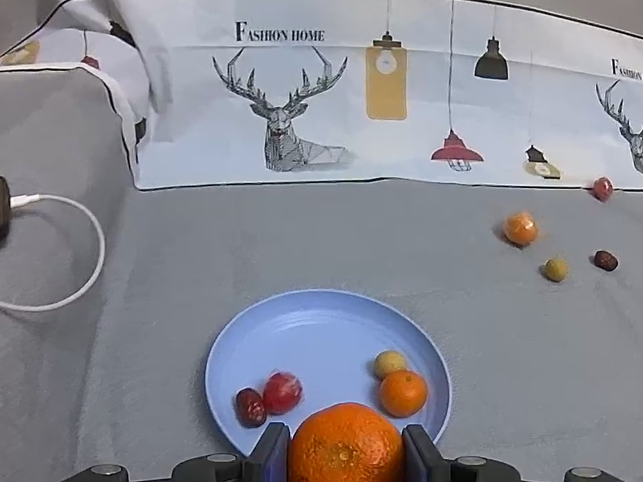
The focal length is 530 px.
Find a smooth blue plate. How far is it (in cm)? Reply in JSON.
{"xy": [287, 331], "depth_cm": 47.0}
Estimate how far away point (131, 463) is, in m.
0.367
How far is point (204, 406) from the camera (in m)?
0.413
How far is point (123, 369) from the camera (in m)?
0.427
